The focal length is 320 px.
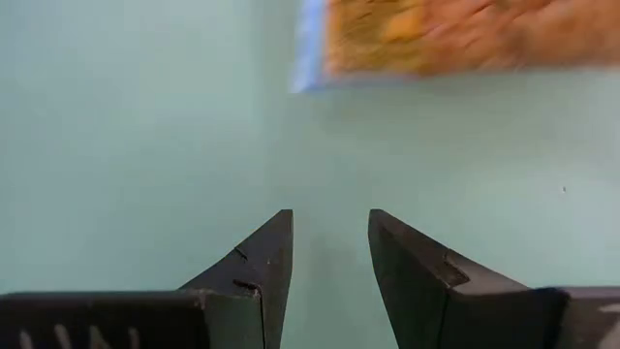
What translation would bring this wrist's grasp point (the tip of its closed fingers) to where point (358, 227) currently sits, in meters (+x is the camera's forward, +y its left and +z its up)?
(0.044, -0.014, -0.006)

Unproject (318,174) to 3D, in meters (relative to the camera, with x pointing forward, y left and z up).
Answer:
(0.167, -0.005, 0.001)

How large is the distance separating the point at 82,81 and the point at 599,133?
31.3 centimetres

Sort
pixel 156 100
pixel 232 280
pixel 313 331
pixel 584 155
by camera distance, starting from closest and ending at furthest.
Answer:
pixel 232 280 → pixel 313 331 → pixel 584 155 → pixel 156 100

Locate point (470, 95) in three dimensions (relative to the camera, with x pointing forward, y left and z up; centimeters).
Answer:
(18.1, -9.3, 4.6)

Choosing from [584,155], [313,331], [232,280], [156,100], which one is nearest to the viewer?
[232,280]

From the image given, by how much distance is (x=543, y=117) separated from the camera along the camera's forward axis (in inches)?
6.68

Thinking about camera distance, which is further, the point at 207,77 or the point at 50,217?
the point at 207,77

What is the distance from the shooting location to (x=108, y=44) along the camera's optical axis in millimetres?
230

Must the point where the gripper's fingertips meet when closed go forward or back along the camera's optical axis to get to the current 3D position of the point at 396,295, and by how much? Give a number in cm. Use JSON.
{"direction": "back", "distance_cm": 2.5}

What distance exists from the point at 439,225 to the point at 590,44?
138 mm

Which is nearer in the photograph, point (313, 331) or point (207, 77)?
point (313, 331)

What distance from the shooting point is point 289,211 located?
104mm

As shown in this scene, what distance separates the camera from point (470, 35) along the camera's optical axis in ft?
0.547

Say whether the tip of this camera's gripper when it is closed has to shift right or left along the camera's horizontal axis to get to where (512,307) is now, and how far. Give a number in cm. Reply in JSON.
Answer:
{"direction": "right", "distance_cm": 1.9}

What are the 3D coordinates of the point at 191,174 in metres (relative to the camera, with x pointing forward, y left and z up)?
(0.175, 0.065, 0.001)

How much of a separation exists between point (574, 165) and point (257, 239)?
16.6 cm

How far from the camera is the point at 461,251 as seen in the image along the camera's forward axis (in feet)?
0.471

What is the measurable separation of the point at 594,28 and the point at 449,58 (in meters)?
0.077

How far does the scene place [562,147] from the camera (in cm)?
16.1

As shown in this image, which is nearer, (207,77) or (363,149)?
(363,149)

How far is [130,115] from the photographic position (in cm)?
19.8

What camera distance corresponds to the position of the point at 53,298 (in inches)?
1.39

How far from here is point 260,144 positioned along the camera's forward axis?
0.587ft

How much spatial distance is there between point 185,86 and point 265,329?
180mm

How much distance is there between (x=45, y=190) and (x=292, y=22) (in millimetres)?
186

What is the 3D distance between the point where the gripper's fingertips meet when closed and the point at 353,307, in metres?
0.048
